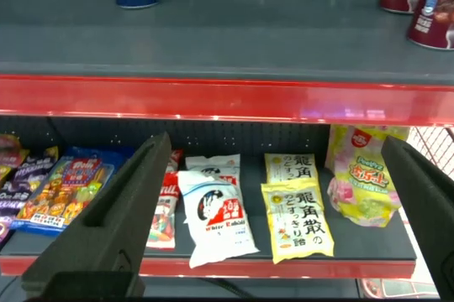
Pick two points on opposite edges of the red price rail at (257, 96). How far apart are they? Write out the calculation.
Actual size ≈ 3.7 cm
Endpoints: (257, 121), (258, 81)
Size in the image = √((258 − 257)² + (121 − 81)²) = 40 px
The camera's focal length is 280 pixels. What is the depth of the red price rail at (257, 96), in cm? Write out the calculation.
Distance = focal length × actual size / size in the image = 280 × 3.7 / 40 = 25.9 cm
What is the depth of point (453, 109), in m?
0.257
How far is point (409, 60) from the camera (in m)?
0.273
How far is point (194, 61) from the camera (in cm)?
26.9
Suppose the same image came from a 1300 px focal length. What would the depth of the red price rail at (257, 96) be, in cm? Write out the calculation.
Distance = focal length × actual size / size in the image = 1300 × 3.7 / 40 = 120.2 cm
